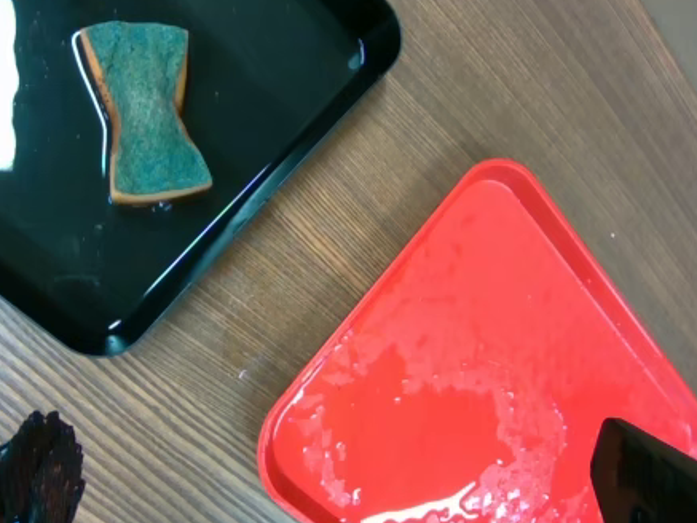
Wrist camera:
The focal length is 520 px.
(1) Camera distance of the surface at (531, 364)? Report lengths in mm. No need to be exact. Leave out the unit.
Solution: 425
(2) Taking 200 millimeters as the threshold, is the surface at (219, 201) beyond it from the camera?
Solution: yes
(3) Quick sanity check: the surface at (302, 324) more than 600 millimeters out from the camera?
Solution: no
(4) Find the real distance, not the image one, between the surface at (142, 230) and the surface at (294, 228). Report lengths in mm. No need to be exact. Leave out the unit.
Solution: 94
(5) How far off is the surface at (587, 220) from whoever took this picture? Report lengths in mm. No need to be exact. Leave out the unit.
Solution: 450
